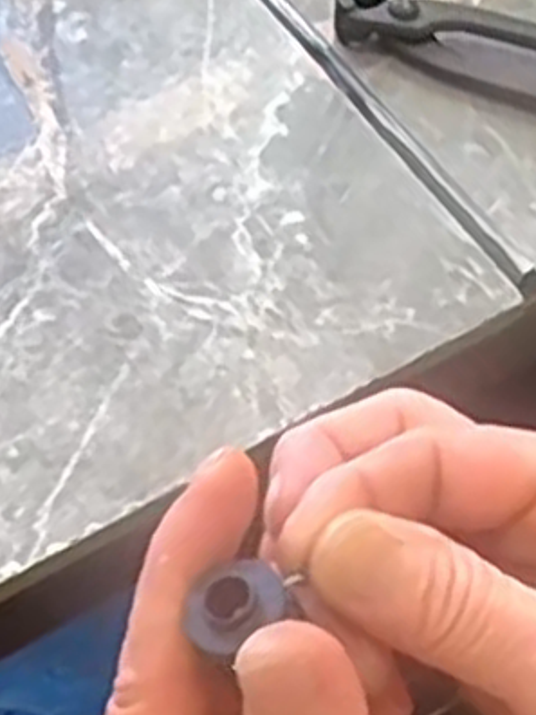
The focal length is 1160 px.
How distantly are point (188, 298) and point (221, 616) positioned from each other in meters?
0.18

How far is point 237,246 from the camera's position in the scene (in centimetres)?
38.8

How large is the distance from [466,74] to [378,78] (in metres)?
0.03

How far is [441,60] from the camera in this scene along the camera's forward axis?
427 millimetres

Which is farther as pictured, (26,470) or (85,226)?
(85,226)

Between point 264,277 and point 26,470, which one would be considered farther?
point 264,277

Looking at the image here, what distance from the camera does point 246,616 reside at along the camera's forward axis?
0.21 meters

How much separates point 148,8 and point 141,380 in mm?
169

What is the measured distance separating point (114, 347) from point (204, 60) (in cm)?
13.0

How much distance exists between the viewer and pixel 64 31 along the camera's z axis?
17.54 inches

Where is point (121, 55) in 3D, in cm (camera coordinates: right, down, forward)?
(-5.4, -11.3, 43.9)

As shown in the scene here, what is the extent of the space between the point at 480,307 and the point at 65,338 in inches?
5.21

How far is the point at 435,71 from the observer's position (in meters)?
0.43

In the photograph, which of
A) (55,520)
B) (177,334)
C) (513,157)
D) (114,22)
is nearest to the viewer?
(55,520)

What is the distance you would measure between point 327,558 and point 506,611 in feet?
0.11

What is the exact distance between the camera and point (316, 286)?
1.241 feet

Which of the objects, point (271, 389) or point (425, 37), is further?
point (425, 37)

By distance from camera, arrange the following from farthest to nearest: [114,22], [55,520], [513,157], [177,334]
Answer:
[114,22]
[513,157]
[177,334]
[55,520]

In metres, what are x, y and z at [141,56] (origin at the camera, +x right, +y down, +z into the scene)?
(-0.047, -0.112, 0.437)

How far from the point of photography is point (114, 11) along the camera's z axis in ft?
1.48

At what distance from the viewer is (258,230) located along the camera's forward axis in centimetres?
39.1

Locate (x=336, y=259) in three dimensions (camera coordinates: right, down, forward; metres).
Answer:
(0.023, -0.033, 0.385)

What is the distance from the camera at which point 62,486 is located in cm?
34.1
